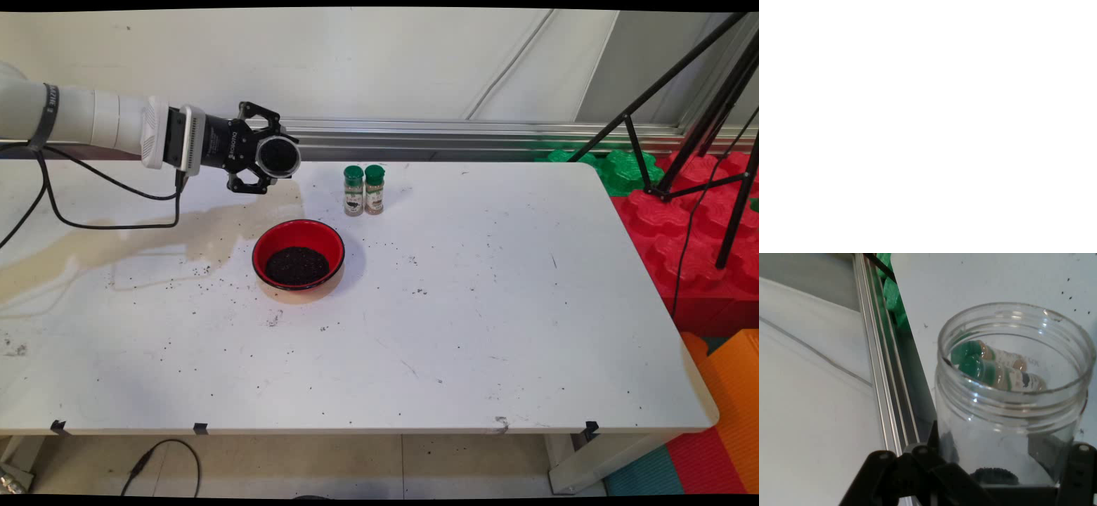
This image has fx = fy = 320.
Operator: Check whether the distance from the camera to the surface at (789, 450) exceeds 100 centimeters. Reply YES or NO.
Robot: NO.
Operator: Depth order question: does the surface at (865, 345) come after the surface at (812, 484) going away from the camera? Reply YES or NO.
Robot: YES.
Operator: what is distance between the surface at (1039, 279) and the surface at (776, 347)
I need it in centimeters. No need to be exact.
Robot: 53 centimeters.
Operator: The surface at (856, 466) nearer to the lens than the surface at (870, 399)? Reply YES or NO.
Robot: YES.
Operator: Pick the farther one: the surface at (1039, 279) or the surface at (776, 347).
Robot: The surface at (776, 347).
